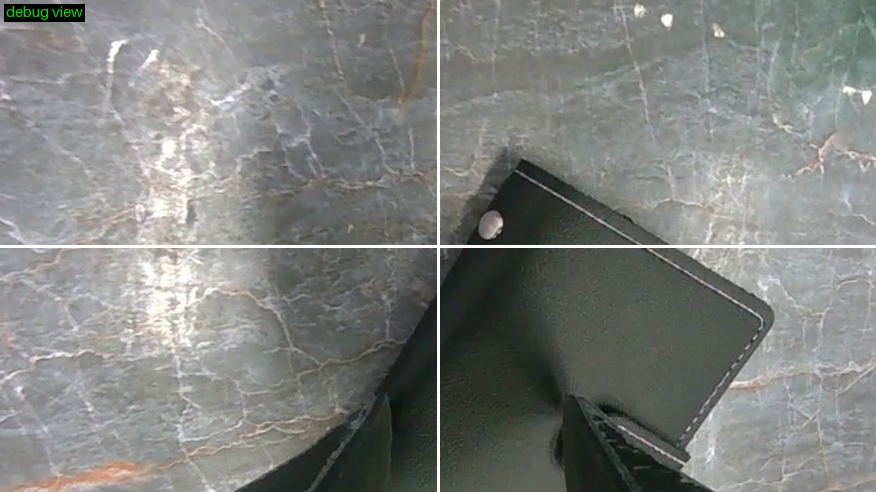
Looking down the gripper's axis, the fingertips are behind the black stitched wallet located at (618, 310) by 0.9 inches.
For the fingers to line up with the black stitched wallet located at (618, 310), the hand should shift 1.4 inches right.
